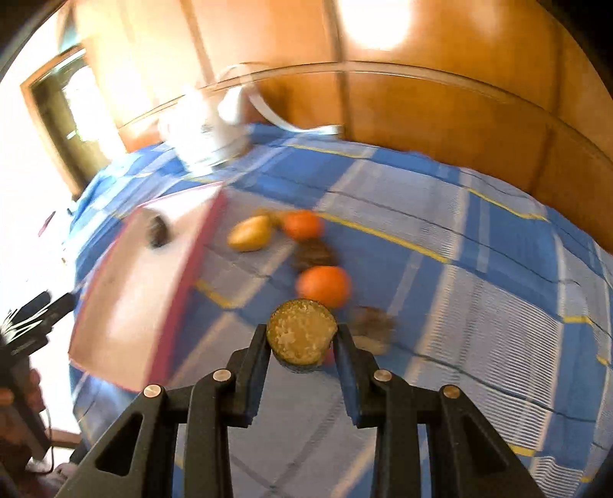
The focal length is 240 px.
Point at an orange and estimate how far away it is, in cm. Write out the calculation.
Position in the image: (324, 287)
Edge pixels: (300, 274), (350, 294)
Apparent size = √((350 − 300)² + (294 − 274)²) = 54 px
Real size ≈ 4.6 cm
Distance = focal length × real size / apparent size = 240 × 4.6 / 54 = 20.4 cm
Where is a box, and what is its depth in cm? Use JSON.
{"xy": [199, 245], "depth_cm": 26.3}
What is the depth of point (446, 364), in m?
0.158
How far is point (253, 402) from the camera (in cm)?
7.2
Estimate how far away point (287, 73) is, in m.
0.365
